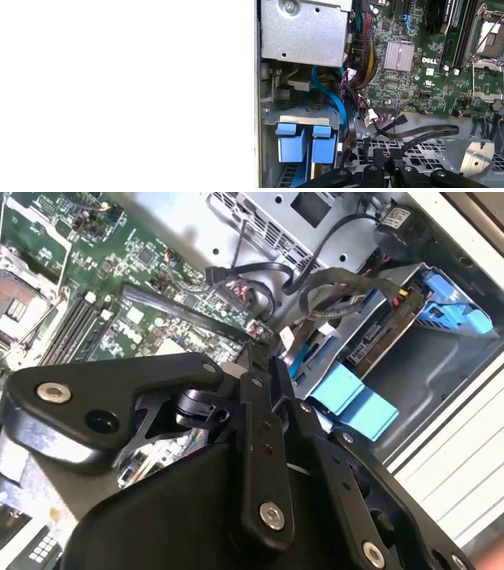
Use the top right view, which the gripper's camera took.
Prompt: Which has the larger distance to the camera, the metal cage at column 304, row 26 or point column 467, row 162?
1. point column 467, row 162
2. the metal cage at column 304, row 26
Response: 1. point column 467, row 162

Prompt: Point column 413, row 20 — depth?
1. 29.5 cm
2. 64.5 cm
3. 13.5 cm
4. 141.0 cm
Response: 1. 29.5 cm

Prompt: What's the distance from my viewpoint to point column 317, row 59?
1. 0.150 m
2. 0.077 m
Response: 1. 0.150 m

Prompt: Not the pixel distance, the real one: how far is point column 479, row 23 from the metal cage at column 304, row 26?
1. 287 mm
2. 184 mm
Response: 1. 287 mm

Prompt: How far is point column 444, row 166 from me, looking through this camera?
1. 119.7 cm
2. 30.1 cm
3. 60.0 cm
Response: 2. 30.1 cm

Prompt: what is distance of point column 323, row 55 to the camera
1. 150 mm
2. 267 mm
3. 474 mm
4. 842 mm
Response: 1. 150 mm

